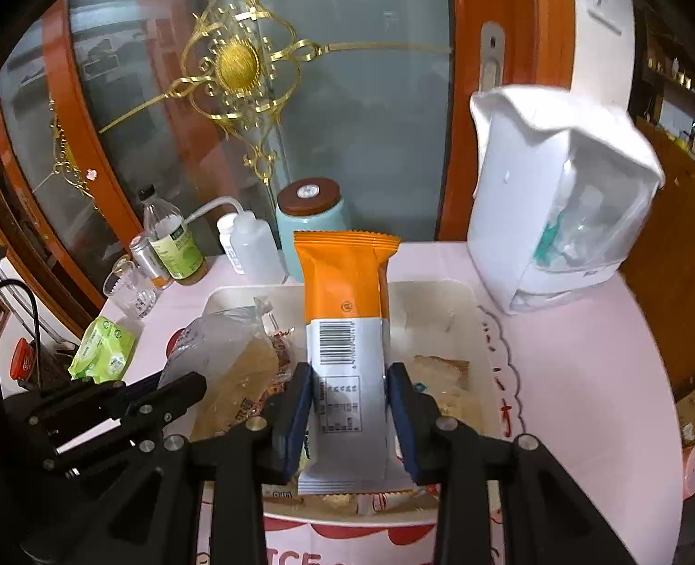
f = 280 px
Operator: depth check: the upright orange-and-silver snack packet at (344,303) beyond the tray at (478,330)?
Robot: No.
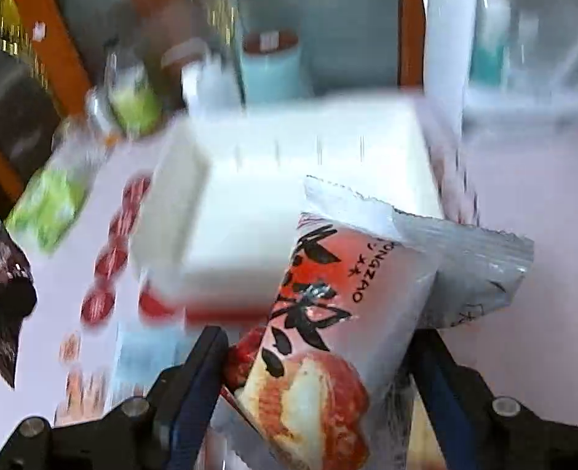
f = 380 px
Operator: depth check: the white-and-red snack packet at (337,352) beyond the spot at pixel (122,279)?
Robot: No.
